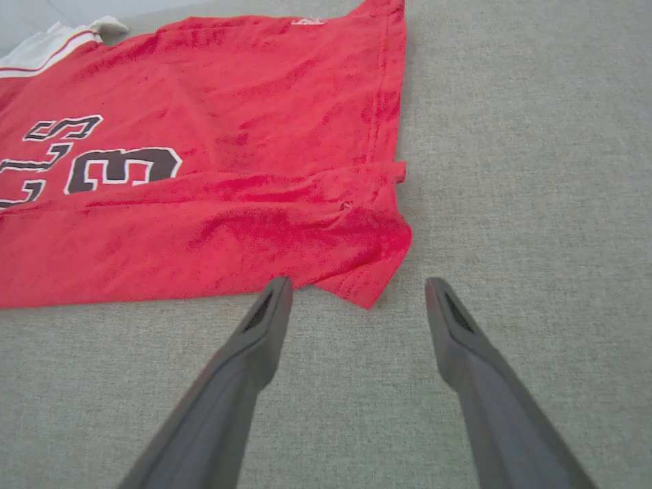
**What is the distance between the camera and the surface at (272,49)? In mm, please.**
262 mm, roughly.

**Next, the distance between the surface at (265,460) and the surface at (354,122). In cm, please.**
approx 18.9 cm

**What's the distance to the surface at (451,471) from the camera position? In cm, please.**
It's roughly 14.1 cm from the lens.

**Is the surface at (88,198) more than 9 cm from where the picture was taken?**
yes

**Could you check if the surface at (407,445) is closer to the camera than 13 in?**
yes

